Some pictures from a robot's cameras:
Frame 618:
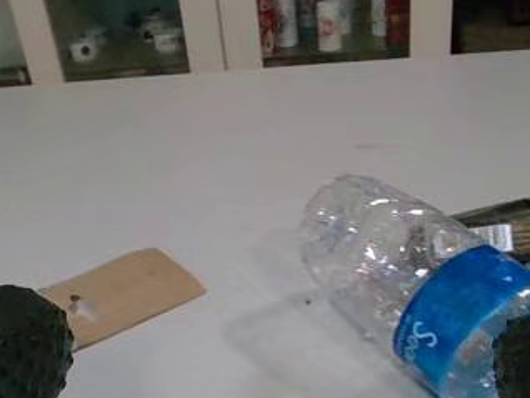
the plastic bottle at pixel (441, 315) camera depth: 0.21 metres
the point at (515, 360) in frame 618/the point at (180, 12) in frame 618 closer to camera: the point at (515, 360) in frame 618
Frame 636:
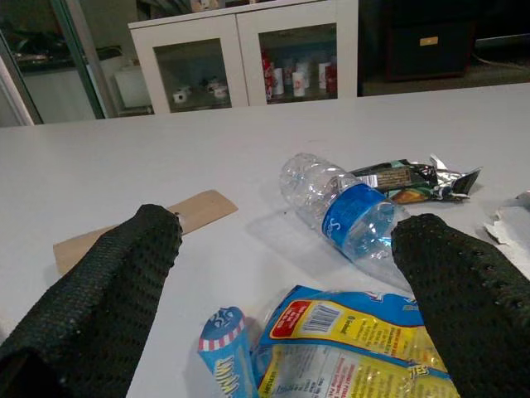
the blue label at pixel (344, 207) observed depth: 0.23 metres
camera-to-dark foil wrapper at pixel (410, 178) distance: 0.28 metres
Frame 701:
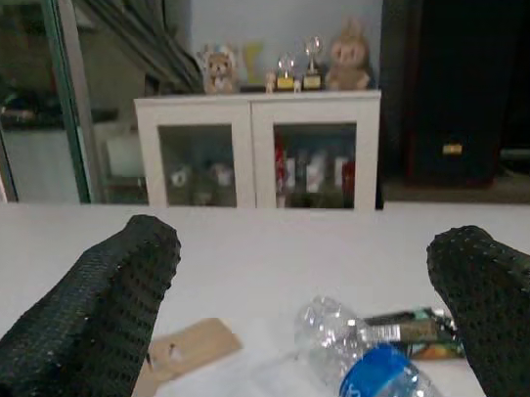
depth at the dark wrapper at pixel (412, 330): 0.30 metres
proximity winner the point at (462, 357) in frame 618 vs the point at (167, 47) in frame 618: the point at (462, 357) in frame 618
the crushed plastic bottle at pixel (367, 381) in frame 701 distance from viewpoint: 0.24 metres
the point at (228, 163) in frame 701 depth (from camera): 1.14 metres
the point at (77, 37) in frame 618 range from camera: 1.13 metres
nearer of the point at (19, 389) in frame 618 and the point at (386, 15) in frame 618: the point at (19, 389) in frame 618
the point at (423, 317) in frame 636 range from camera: 0.09 metres
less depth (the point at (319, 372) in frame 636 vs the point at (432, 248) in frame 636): the point at (432, 248) in frame 636
